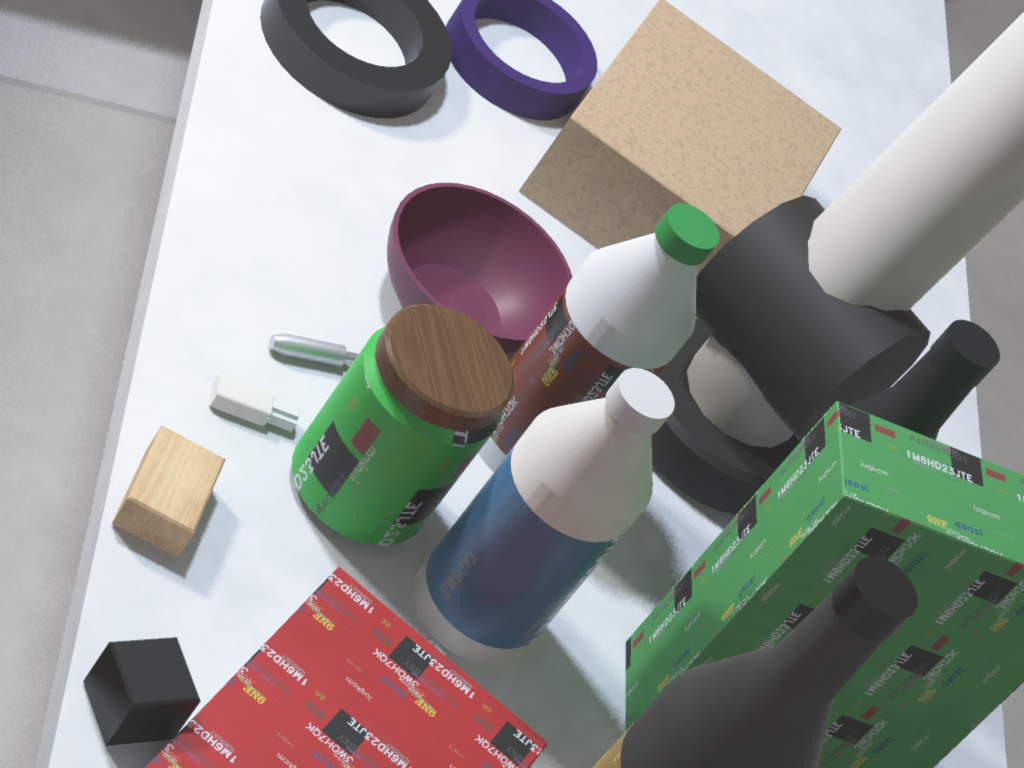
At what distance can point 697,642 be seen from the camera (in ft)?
4.641

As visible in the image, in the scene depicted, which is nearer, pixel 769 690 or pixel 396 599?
pixel 769 690

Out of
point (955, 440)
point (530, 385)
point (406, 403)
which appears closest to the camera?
point (406, 403)

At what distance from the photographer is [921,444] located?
4.509 feet

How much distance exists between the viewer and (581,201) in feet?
5.521

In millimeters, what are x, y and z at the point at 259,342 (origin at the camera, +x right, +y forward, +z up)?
(-133, 1511, 22)

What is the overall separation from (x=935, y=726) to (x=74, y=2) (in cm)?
157.2

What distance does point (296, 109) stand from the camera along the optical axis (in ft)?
5.402

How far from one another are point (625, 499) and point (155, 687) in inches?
9.48

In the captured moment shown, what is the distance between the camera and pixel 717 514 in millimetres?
1598

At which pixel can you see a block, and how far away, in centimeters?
(169, 491), 138.3 centimeters

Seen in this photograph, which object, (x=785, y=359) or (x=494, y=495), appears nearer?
(x=494, y=495)

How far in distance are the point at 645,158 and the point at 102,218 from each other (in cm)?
105.5

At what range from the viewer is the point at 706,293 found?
1555 millimetres

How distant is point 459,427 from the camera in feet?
4.561

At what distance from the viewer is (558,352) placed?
1.479m

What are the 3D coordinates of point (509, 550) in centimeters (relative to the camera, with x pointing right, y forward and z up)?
(-0.1, 138.6, -8.0)

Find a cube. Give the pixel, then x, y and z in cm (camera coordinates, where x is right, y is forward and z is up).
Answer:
[141,691], at (-16.6, 128.2, -13.7)

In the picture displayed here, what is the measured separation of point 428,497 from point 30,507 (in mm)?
997
